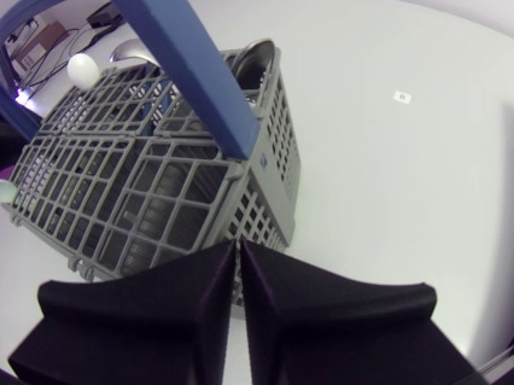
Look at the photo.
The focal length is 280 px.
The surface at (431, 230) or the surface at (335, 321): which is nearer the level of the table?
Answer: The surface at (431, 230)
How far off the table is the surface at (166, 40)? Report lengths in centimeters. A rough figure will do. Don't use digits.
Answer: Seventeen centimetres
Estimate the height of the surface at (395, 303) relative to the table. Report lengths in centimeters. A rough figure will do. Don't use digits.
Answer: Fifteen centimetres
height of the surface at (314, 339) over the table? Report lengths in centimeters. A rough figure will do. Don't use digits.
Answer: Fifteen centimetres
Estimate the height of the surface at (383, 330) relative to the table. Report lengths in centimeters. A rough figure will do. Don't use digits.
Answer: Fifteen centimetres
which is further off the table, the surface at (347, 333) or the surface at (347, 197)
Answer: The surface at (347, 333)
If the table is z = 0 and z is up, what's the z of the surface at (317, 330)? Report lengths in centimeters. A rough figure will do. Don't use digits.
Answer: Sixteen centimetres
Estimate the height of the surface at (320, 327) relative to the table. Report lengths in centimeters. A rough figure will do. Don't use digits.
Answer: Sixteen centimetres
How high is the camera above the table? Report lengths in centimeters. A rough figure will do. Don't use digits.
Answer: Twenty centimetres
